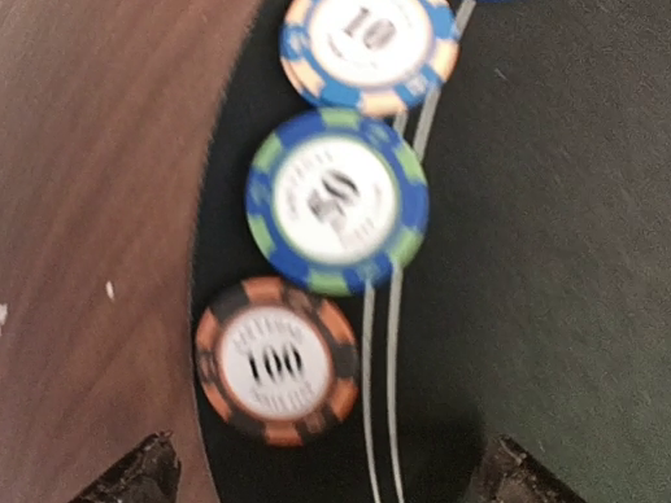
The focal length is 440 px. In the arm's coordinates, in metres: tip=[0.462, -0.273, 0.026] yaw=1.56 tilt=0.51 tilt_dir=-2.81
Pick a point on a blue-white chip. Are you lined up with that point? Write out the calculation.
Blue-white chip: pixel (335, 193)
Going straight down, the gripper lands at: (335, 445)
Gap right in the image: about 0.002 m
Gap up in the image: about 0.062 m
Image right, in the arm's axes = (cos(yaw), sin(yaw)) = (cos(1.56), sin(1.56)) = (0.011, 1.000)
Image up, in the arm's axes = (-sin(yaw), cos(yaw)) = (-1.000, 0.011)
Move = gap right * image right + gap up * image up = 0.002 * (0.011, 1.000) + 0.062 * (-1.000, 0.011) = (-0.062, 0.003) m
Goal = tip + move = (0.462, -0.273) + (-0.062, 0.003) = (0.400, -0.270) m
Length of the move = sqrt((-0.062)^2 + 0.003^2) = 0.062 m
Lined up (within 0.02 m)? 0.062 >= 0.02, so no
